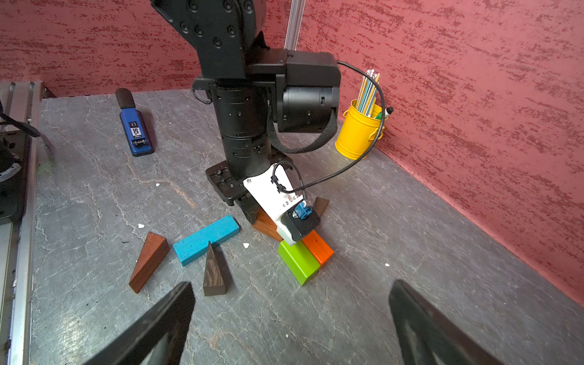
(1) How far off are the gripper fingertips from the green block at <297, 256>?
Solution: About 20.9 cm.
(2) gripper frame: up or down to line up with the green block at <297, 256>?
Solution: Down.
